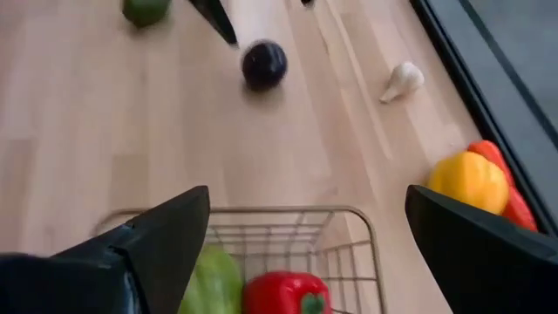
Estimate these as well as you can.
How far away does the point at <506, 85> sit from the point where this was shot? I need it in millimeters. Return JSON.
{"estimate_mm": 1730}
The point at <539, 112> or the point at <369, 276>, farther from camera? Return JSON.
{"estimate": "point at <539, 112>"}
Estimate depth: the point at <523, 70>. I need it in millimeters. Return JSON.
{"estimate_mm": 1792}
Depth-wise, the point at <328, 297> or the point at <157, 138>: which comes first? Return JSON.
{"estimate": "point at <328, 297>"}
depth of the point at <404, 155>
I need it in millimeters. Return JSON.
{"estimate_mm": 399}
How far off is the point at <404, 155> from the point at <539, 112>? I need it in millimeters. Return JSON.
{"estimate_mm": 1888}
